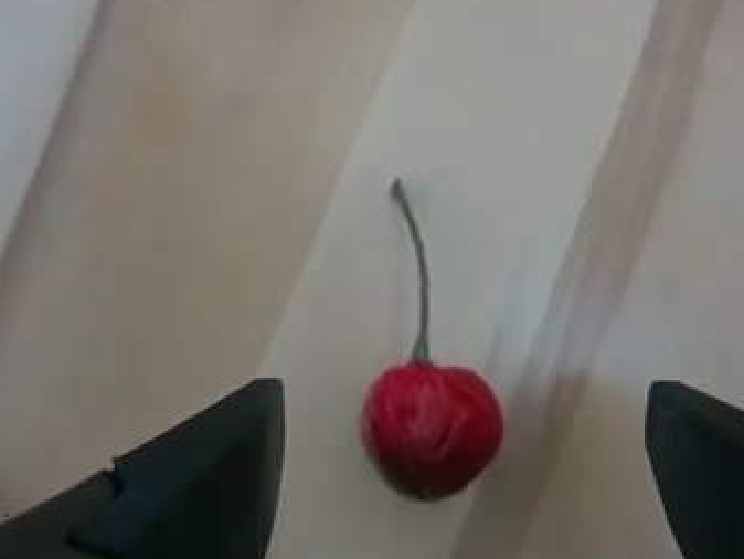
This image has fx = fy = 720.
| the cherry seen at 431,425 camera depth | 11.2 cm |
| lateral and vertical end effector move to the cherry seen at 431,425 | left 0.6 cm; down 0.4 cm |
